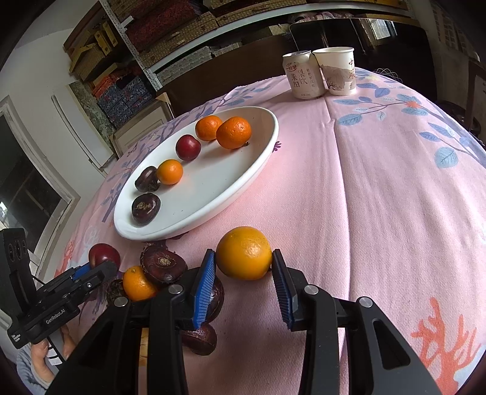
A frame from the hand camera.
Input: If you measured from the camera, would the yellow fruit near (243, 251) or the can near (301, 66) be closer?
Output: Should be the yellow fruit.
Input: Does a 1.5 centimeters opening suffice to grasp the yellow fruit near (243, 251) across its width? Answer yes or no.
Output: no
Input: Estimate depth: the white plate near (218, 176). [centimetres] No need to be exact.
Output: Estimated at 22 centimeters.
